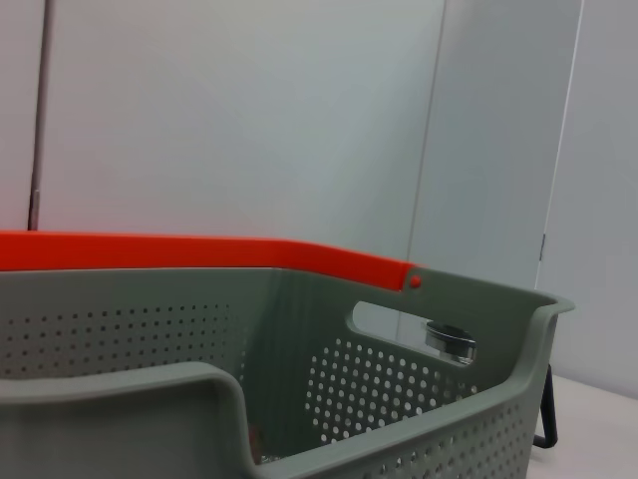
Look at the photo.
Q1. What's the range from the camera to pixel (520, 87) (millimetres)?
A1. 803 mm

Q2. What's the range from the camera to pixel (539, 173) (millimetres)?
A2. 896 mm

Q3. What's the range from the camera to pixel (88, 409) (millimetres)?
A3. 141 mm

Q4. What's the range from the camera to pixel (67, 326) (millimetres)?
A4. 396 mm

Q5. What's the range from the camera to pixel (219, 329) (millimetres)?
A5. 483 mm

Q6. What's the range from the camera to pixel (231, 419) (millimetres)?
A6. 165 mm

